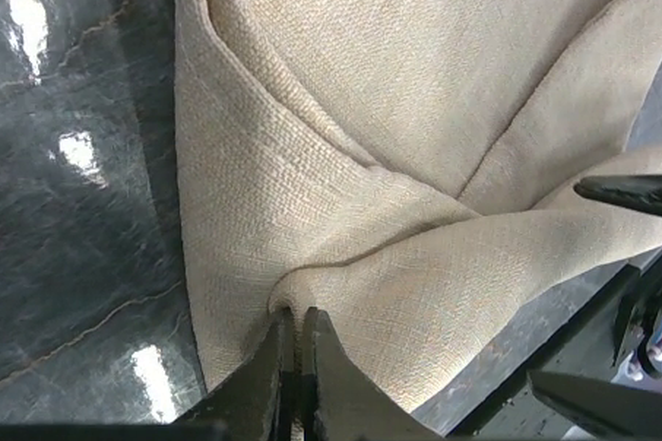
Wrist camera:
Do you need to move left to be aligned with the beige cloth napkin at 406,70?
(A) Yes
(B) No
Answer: (B) No
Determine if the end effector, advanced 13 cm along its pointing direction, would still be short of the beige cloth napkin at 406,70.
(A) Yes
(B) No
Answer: (B) No
